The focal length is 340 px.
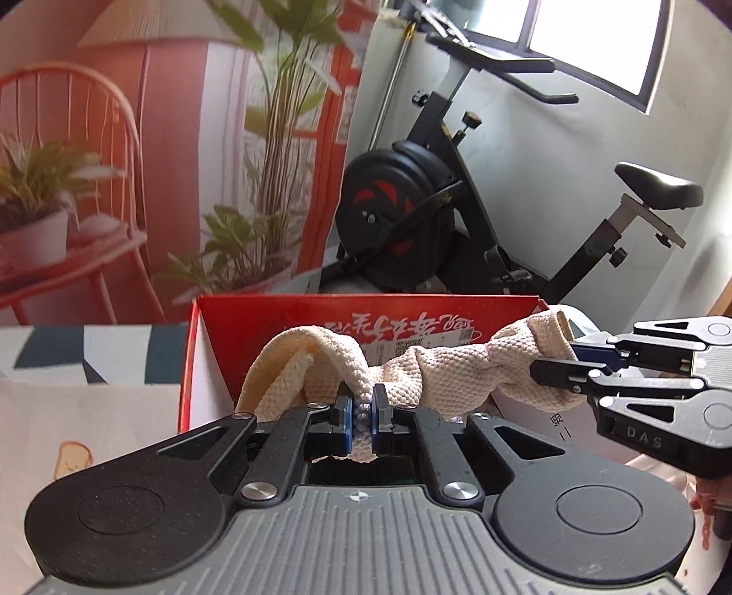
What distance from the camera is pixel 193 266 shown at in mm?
667

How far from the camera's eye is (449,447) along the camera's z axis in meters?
0.077

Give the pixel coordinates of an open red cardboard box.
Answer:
(293, 321)

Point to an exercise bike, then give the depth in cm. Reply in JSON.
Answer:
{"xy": [435, 206], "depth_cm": 93.9}

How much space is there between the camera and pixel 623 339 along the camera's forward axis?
172 millimetres

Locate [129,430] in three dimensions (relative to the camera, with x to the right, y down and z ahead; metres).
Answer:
(-0.210, 0.111, 0.245)

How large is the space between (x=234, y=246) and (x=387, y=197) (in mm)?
549

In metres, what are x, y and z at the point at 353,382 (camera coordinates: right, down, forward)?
(-0.003, 0.030, 0.136)

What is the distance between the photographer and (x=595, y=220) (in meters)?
0.870

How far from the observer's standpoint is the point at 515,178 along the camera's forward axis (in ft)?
3.357

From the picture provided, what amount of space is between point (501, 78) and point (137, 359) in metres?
1.186

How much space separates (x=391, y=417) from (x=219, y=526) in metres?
0.071

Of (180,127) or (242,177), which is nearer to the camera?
(180,127)

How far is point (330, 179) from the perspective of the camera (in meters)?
0.812

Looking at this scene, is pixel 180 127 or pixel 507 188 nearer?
pixel 180 127

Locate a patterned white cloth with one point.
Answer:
(69, 412)

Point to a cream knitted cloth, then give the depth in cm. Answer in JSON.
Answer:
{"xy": [439, 366], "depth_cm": 21.7}

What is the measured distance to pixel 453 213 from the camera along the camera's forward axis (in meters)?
0.966

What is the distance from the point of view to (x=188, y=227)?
610 mm

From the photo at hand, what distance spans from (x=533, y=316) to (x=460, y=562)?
0.201 meters
